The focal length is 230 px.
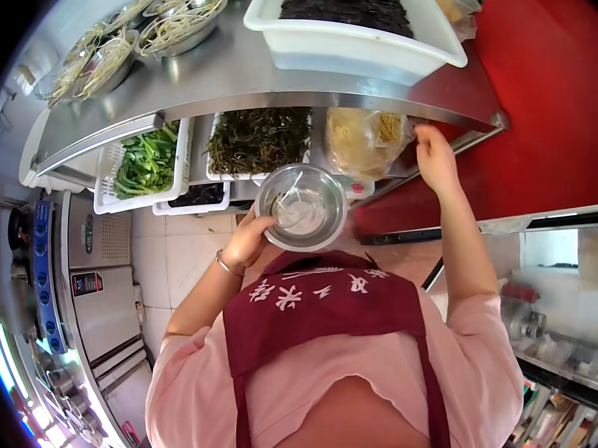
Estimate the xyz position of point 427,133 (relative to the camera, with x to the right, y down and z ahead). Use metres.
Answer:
(0.215, -0.160, 0.330)

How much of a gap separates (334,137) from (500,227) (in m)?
0.533

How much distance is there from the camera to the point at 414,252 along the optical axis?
1.449 m

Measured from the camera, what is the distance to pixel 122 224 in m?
1.175

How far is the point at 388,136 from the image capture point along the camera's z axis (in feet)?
1.630

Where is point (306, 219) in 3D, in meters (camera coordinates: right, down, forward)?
(0.014, -0.008, 0.443)

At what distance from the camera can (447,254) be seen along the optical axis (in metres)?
0.336

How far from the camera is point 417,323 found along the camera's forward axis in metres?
0.212

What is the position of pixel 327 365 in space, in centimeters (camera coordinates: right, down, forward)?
(2.3, 13.1, 18.3)

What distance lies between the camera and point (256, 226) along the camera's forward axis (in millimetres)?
357

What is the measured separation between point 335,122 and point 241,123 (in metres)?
0.222

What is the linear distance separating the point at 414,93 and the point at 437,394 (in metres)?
0.402

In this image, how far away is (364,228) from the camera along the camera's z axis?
4.872ft

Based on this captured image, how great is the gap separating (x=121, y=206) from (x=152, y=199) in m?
0.108

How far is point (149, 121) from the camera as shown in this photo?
23.5cm

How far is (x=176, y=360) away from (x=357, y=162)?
0.521 metres

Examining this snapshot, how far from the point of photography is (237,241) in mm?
357

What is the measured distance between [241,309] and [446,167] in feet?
1.182
